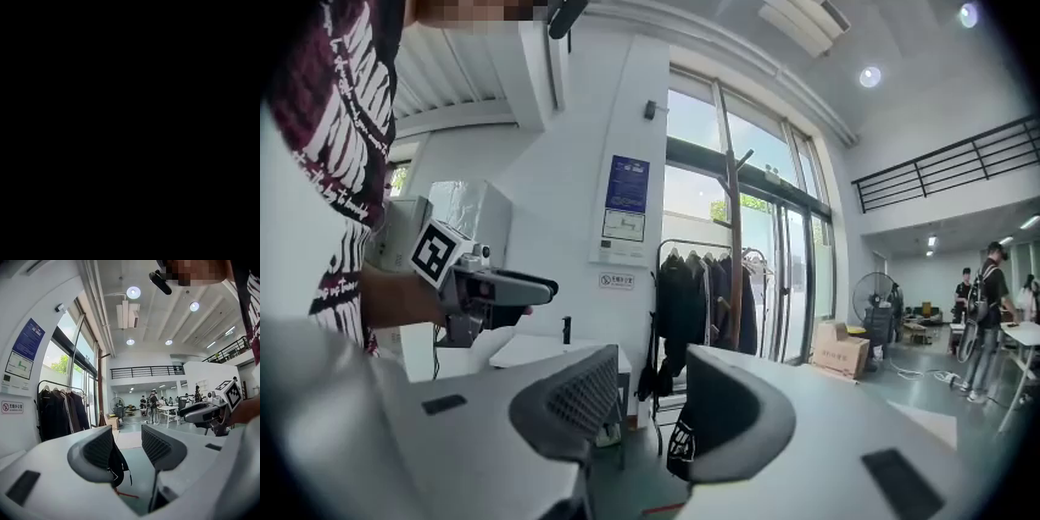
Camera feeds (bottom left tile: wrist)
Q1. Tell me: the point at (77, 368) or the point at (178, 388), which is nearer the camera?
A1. the point at (77, 368)

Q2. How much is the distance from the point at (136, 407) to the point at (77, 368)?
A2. about 5.04 m

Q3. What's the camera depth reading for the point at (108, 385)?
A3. about 4.68 m

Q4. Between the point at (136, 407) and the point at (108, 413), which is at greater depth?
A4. the point at (136, 407)

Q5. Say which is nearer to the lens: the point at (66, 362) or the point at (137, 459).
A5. the point at (137, 459)

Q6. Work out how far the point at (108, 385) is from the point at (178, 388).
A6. about 5.26 m

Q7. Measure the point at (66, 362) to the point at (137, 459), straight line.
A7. about 2.66 m

